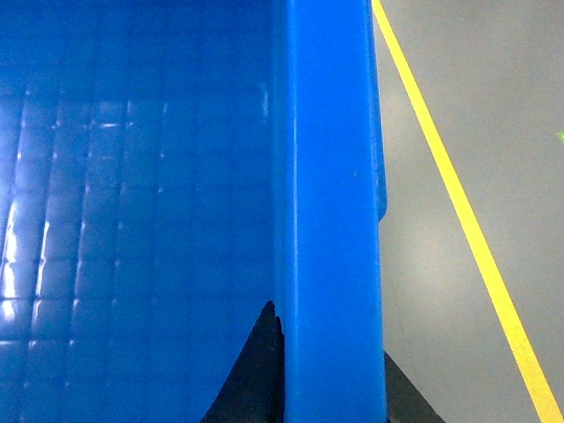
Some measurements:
Guess how far the spot at pixel (283,358) is from the lens. Report lengths in centimetres. Answer in JSON.

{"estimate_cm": 7.1}

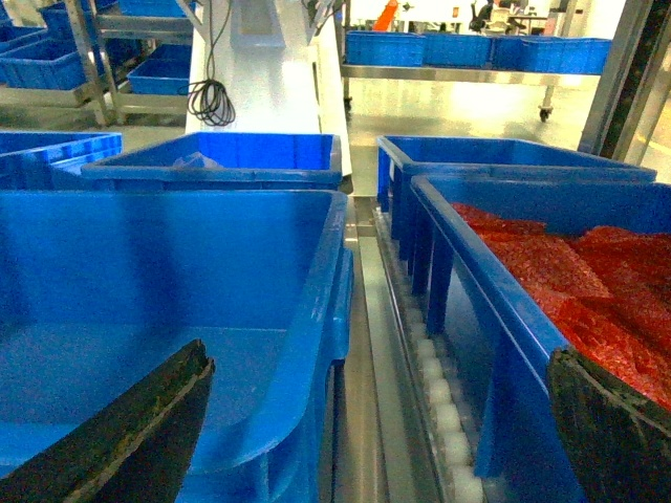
Guess how far the spot at pixel (249,47) is from the lens. Report lengths in centimetres. Answer in JSON.

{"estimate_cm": 120.1}

